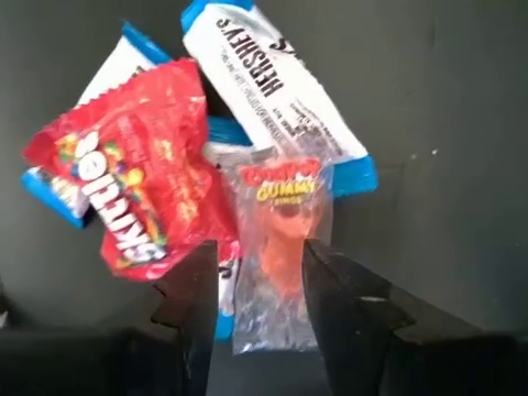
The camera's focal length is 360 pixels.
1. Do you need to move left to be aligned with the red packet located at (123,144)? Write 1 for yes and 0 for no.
1
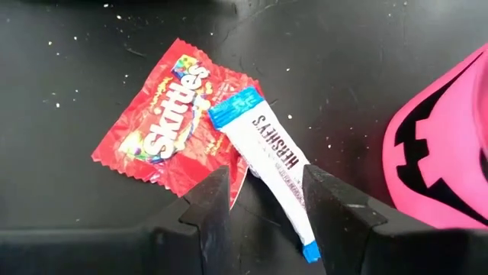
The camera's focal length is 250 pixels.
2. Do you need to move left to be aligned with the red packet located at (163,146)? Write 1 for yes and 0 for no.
1
